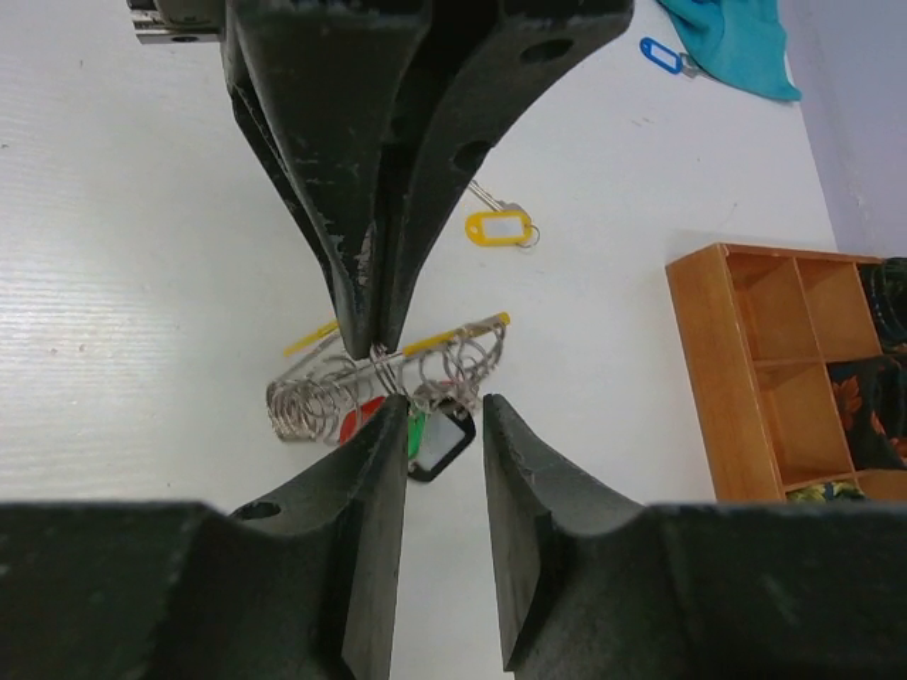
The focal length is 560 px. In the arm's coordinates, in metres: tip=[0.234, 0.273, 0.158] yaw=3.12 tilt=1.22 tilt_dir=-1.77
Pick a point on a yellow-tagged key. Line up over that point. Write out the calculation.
Yellow-tagged key: pixel (499, 227)
Going straight down, the gripper lands at: (314, 452)
Offset right in the picture ≈ 0.108 m
Offset up in the picture ≈ 0.148 m
Picture right, in the arm's axes = (cos(yaw), sin(yaw)) = (cos(3.12), sin(3.12)) = (-1.000, 0.022)
Picture up, in the arm's axes = (-sin(yaw), cos(yaw)) = (-0.022, -1.000)
Move = offset right × picture right + offset up × picture up = 0.108 × (-1.000, 0.022) + 0.148 × (-0.022, -1.000) = (-0.111, -0.146) m
Target = tip + move = (0.234, 0.273) + (-0.111, -0.146) = (0.123, 0.127) m
Distance to move = √((-0.111)² + (-0.146)²) = 0.183 m
Lined up to begin with (within 0.02 m)? 0.183 ≥ 0.02, so no
